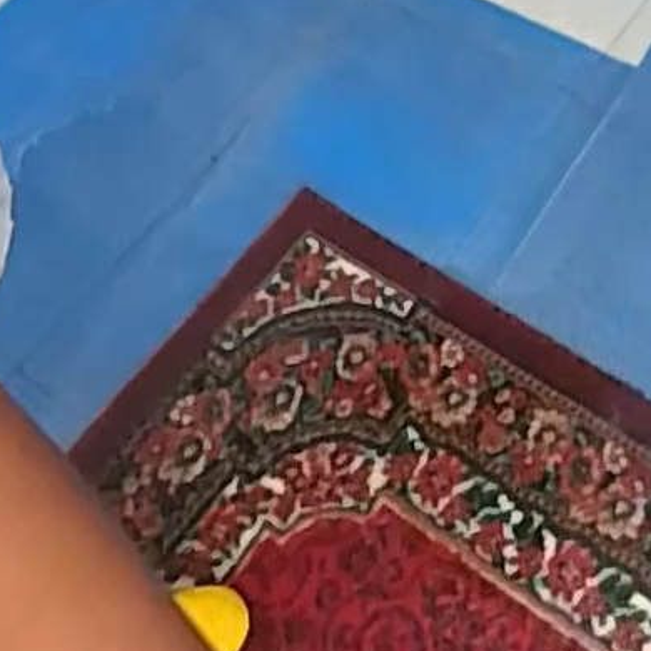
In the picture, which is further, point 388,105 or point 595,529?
point 388,105

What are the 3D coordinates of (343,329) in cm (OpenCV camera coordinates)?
(2.7, 0.2, 139.1)

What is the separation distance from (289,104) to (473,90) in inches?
11.59

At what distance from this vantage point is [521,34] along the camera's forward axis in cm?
157.8

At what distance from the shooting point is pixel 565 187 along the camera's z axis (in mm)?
1485

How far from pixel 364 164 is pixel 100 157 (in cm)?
42.7

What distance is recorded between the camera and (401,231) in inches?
59.87

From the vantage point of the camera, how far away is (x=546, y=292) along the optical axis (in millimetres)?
1406

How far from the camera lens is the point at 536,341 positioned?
134.8 cm

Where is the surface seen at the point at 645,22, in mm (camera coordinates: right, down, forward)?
(562, -533, 1678)

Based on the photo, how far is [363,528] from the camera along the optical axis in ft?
4.236

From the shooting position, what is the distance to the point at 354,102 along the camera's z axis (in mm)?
1601

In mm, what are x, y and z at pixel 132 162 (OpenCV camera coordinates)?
(-300, -263, 1654)

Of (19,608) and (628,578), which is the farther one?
(628,578)

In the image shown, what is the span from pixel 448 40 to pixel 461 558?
0.813 meters

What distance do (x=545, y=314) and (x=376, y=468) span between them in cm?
30.8

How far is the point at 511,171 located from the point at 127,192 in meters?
0.606

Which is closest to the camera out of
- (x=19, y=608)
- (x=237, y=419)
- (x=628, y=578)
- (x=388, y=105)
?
(x=19, y=608)

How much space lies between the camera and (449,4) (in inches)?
63.58

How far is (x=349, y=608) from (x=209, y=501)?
8.70 inches

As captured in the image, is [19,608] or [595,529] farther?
[595,529]

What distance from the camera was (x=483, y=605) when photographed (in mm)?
1223

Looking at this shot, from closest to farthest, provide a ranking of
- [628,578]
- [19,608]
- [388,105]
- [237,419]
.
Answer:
[19,608] < [628,578] < [237,419] < [388,105]
